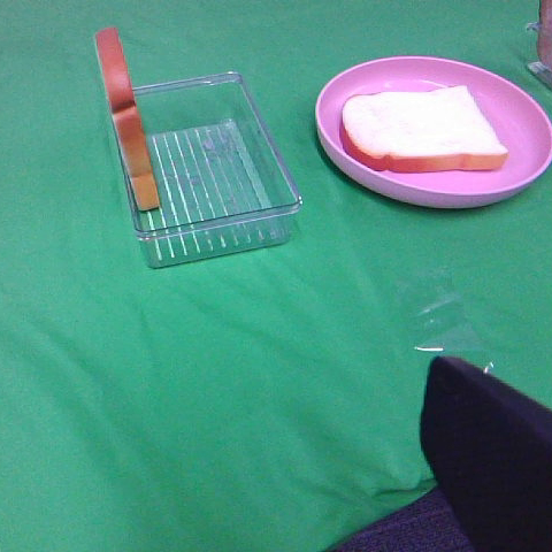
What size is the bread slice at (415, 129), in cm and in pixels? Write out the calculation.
Actual size ≈ 13.4 cm
Endpoints: (340, 132), (491, 127)
Size in the image = √((491 − 340)² + (132 − 127)²) = 151 px
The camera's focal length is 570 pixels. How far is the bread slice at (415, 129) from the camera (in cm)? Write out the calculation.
Distance from the camera = focal length × actual size / size in the image = 570 × 13.4 / 151 = 50.6 cm
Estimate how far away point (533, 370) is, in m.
0.393
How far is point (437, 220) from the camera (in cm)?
48.6
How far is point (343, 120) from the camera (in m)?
0.543
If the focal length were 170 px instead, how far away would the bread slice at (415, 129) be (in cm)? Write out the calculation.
Distance from the camera = focal length × actual size / size in the image = 170 × 13.4 / 151 = 15.1 cm
